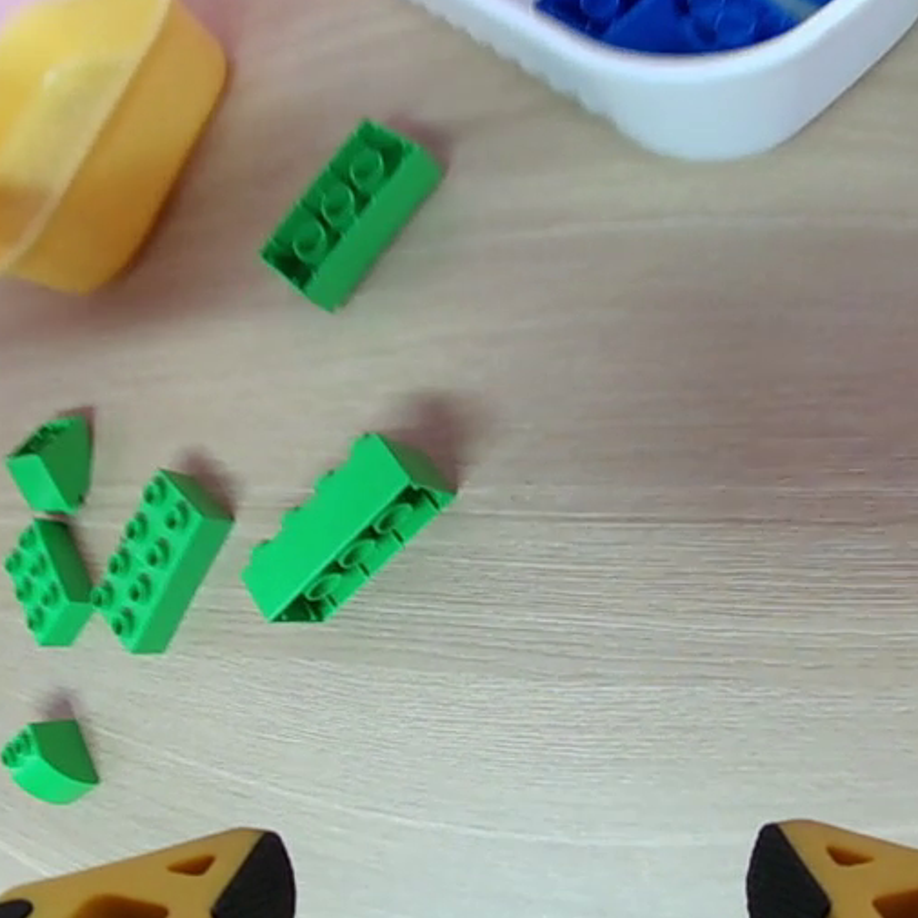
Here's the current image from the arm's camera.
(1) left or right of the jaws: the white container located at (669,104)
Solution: Right.
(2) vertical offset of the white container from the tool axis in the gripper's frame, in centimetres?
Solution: 9.3 cm up.
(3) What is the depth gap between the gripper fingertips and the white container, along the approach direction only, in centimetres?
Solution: About 14.7 cm.
